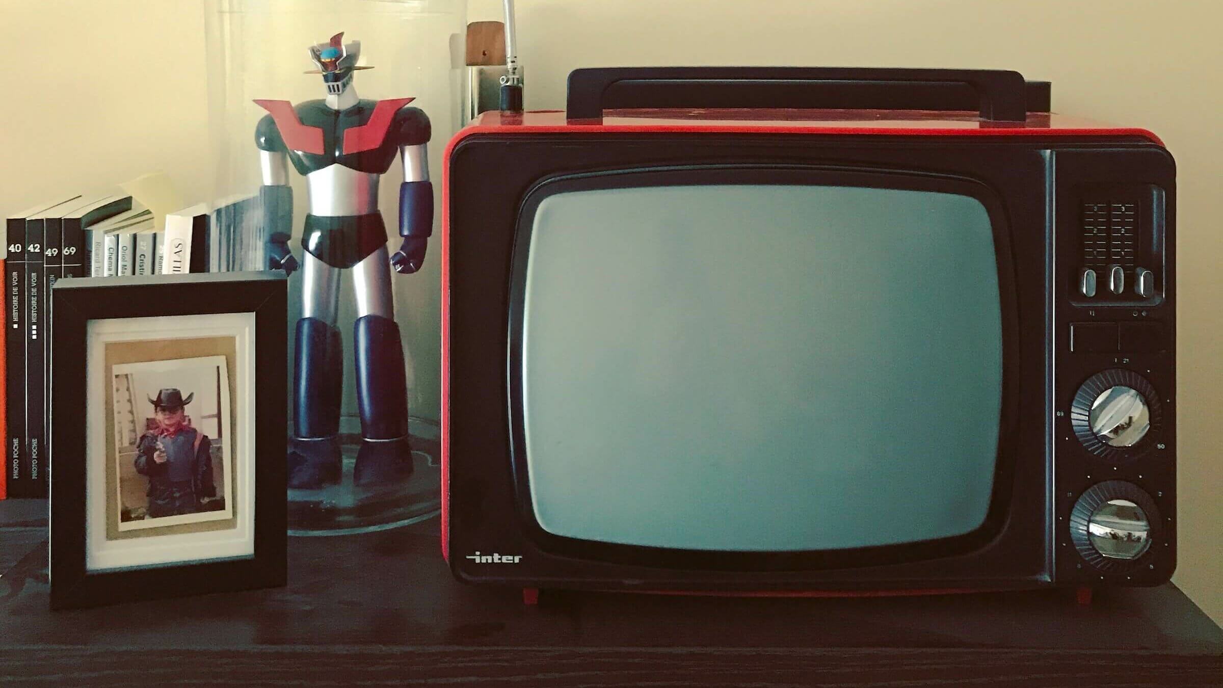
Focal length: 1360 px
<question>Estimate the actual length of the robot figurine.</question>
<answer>10.4 inches</answer>
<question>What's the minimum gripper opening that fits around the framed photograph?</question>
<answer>4.7 inches</answer>
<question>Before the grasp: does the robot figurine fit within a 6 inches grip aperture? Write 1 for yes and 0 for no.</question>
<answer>1</answer>
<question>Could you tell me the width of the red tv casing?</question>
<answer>14.4 inches</answer>
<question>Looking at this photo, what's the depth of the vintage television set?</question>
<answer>26.3 inches</answer>
